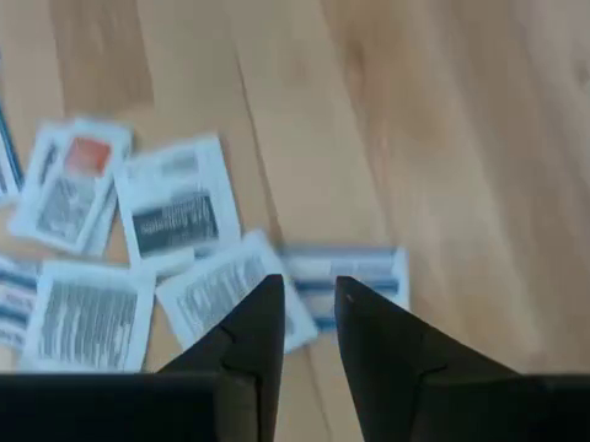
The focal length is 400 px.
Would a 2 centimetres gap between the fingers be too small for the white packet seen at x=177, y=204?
yes
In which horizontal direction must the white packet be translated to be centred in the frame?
right
